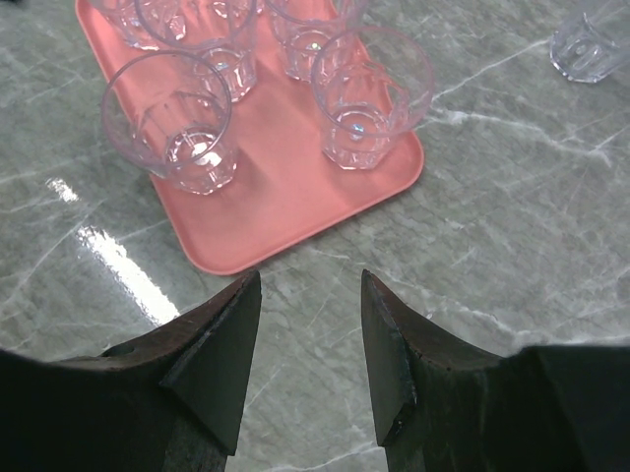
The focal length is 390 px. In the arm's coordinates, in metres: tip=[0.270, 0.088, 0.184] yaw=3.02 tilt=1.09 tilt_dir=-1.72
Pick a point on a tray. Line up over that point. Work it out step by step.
Tray: pixel (287, 194)
Spot straight below the gripper: (308, 300)
Gap right in the picture ≈ -0.018 m
Gap up in the picture ≈ 0.089 m
Picture right, in the arm's axes = (cos(yaw), sin(yaw)) = (cos(3.02), sin(3.02)) = (-0.993, 0.121)
Picture up, in the arm's axes = (-sin(yaw), cos(yaw)) = (-0.121, -0.993)
Move = gap right * picture right + gap up * picture up = -0.018 * (-0.993, 0.121) + 0.089 * (-0.121, -0.993) = (0.007, -0.091) m
New position = tip + move = (0.270, 0.088) + (0.007, -0.091) = (0.277, -0.003) m
Length of the move = sqrt(0.007^2 + (-0.091)^2) = 0.091 m
Already lined up (within 0.02 m)? 0.091 >= 0.02, so no
